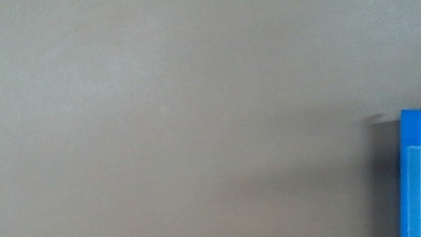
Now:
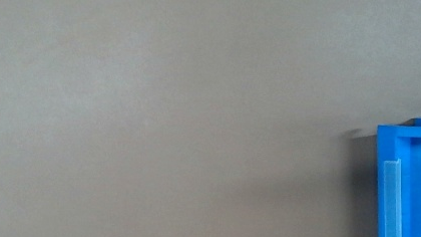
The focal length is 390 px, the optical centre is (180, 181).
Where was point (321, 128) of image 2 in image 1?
[342, 113]
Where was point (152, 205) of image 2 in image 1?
[170, 193]
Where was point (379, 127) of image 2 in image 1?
[403, 111]
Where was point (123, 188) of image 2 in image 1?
[141, 176]
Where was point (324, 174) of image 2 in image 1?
[345, 160]
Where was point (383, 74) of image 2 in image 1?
[407, 57]
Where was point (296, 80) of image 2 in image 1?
[316, 65]
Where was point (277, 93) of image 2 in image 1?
[297, 78]
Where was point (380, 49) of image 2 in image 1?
[404, 31]
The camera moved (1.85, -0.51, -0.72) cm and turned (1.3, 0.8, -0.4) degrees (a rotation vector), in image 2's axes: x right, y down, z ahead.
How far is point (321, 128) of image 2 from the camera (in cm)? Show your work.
In image 1: (342, 113)
Lens distortion: small
Corrected for the turn = (342, 113) rotated by (-1.3, -0.8, 0.4) degrees = (336, 124)
Parallax in x = 336 - 321 = 15 px
Pixels from centre = 336 - 180 = 156 px
Depth = (focal length · move right - pixels from centre · move ahead) / parallax = (390 · 1.85 - 156 · (-0.72)) / 15 = (721.5 - (-112.32)) / 15 = 833.82 / 15 = 55.6 cm
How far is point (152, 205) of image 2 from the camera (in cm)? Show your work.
In image 1: (170, 193)
Lens distortion: small
Corrected for the turn = (170, 193) rotated by (-1.3, -0.8, 0.4) degrees = (164, 202)
Parallax in x = 164 - 152 = 12 px
Pixels from centre = 164 - 180 = -16 px
Depth = (focal length · move right - pixels from centre · move ahead) / parallax = (390 · 1.85 - (-16) · (-0.72)) / 12 = (721.5 - 11.52) / 12 = 709.98 / 12 = 59.2 cm
